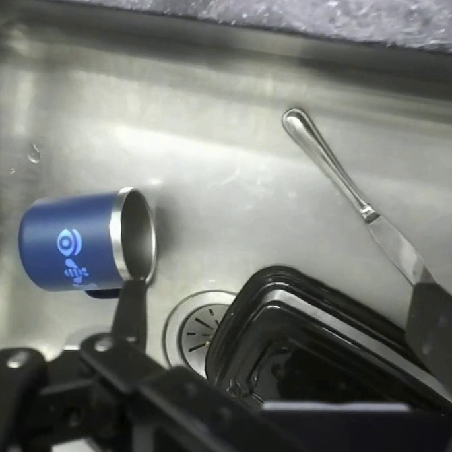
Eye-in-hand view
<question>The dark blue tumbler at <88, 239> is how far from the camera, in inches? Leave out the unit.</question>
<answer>16.7</answer>
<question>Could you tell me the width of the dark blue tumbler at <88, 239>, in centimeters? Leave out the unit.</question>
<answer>8.6</answer>
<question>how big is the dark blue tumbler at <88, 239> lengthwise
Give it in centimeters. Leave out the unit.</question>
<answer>12.5</answer>
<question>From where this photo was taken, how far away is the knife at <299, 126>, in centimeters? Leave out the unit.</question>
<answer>42.6</answer>
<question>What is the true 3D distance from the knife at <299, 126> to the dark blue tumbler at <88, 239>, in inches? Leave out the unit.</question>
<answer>8.3</answer>
